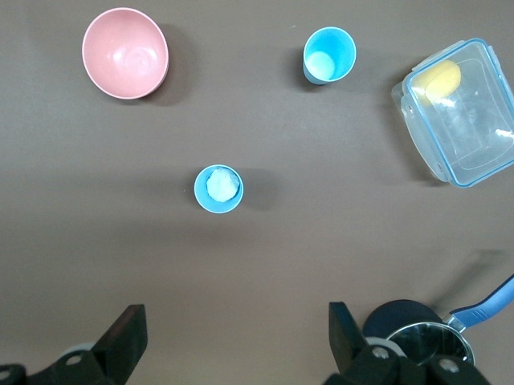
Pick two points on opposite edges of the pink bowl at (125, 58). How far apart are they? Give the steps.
True span ~ 13.4 cm
Edge pixels: (82, 53), (168, 53)
Span in pixels = 168 - 82 = 86 px
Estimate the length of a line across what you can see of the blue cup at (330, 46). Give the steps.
True span ~ 8.9 cm
Edge pixels: (330, 26), (330, 82)
Span in pixels = 82 - 26 = 56 px
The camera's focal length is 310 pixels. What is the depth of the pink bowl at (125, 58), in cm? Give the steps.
Depth = focal length * true span / span in pixels = 310 * 13.4 / 86 = 48.3 cm
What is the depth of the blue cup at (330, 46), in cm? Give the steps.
Depth = focal length * true span / span in pixels = 310 * 8.9 / 56 = 49.3 cm
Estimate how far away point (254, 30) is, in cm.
52.2
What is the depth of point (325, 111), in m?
0.541
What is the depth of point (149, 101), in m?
0.541
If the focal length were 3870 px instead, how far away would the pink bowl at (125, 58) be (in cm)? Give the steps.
Depth = focal length * true span / span in pixels = 3870 * 13.4 / 86 = 603.0 cm
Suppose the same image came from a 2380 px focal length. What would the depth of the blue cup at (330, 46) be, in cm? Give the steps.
Depth = focal length * true span / span in pixels = 2380 * 8.9 / 56 = 378.2 cm
